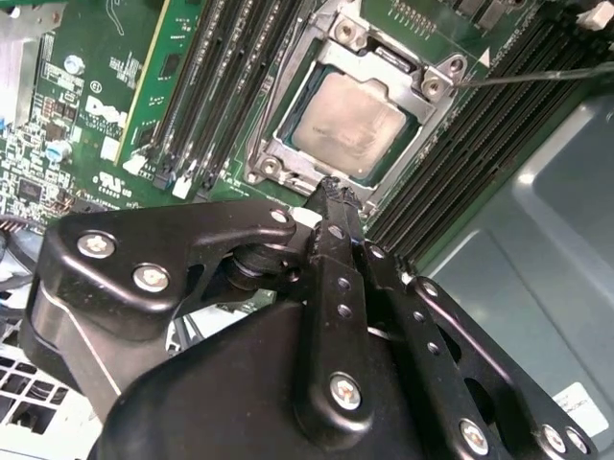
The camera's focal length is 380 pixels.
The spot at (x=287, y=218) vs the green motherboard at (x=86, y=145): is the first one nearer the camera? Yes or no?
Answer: Yes.
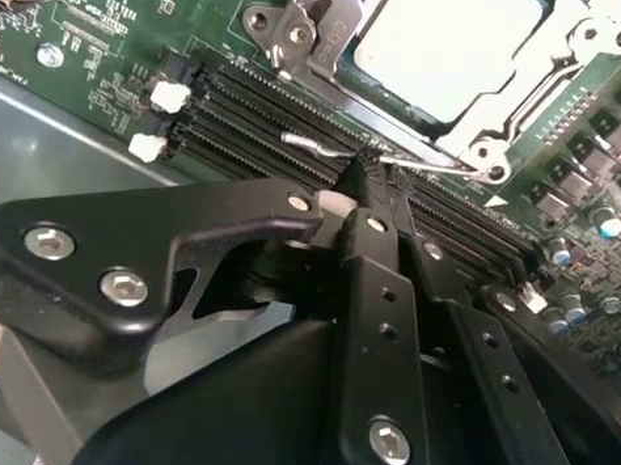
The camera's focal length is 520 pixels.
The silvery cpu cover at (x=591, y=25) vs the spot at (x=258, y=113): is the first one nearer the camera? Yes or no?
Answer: Yes.
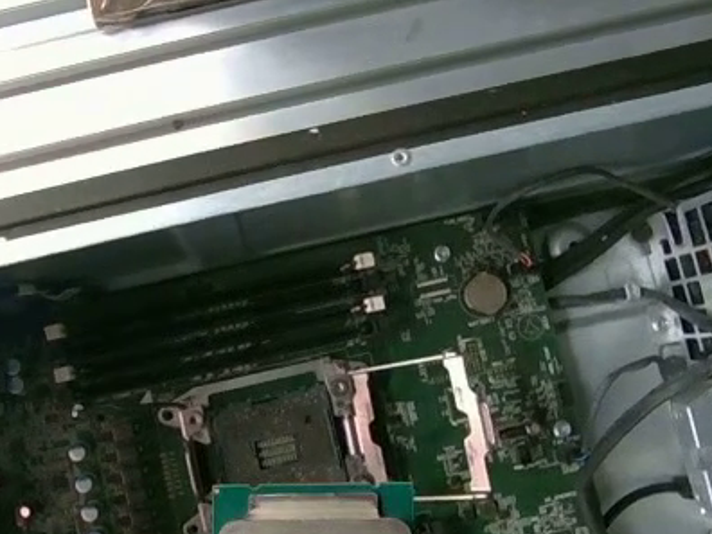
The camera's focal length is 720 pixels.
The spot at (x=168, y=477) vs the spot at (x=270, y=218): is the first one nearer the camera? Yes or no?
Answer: No.
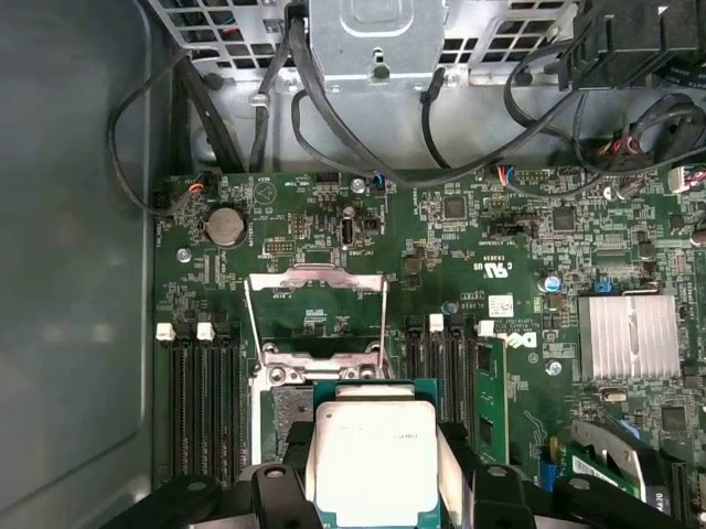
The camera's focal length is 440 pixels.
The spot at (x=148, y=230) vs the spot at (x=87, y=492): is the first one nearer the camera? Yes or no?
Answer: No.
